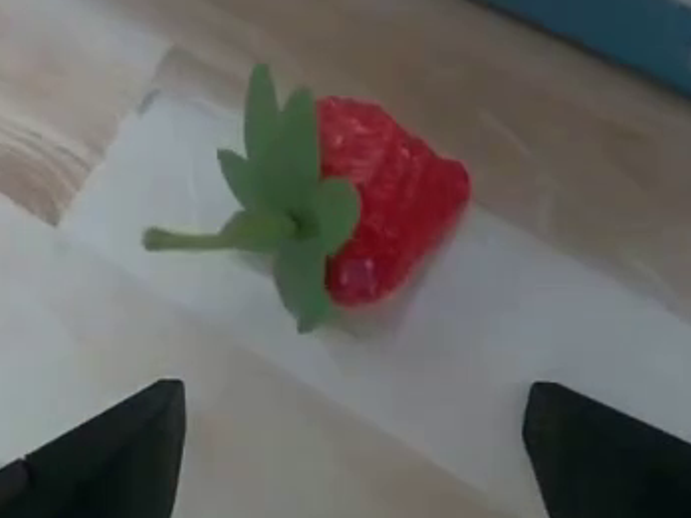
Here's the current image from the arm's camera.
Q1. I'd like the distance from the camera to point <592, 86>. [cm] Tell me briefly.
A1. The camera sees point <592, 86> at a depth of 12.5 cm.

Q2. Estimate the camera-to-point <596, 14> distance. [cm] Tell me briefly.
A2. Relative to the camera, point <596, 14> sits at a depth of 12.7 cm.

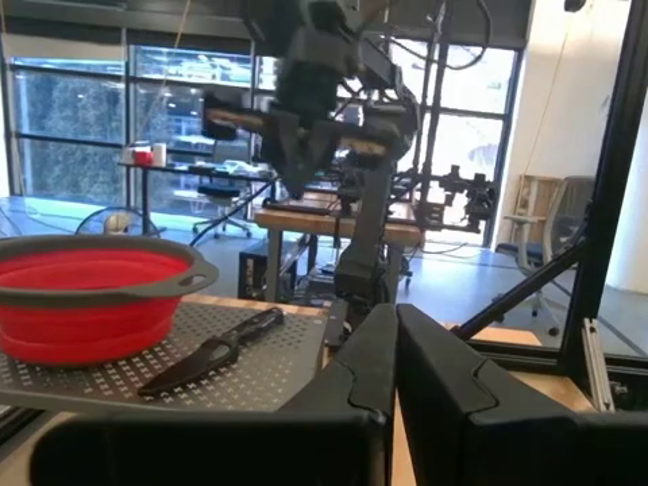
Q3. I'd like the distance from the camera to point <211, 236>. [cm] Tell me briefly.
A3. The camera sees point <211, 236> at a depth of 392.6 cm.

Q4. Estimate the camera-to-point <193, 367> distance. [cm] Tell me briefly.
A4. Relative to the camera, point <193, 367> sits at a depth of 37.8 cm.

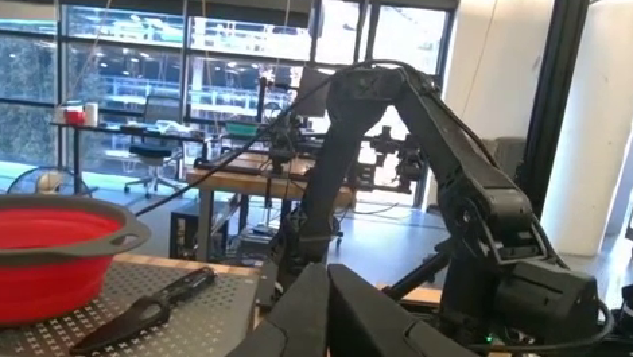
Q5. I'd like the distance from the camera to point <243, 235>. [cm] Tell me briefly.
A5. The camera sees point <243, 235> at a depth of 274.6 cm.

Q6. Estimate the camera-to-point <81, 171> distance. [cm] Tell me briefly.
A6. Relative to the camera, point <81, 171> sits at a depth of 366.5 cm.

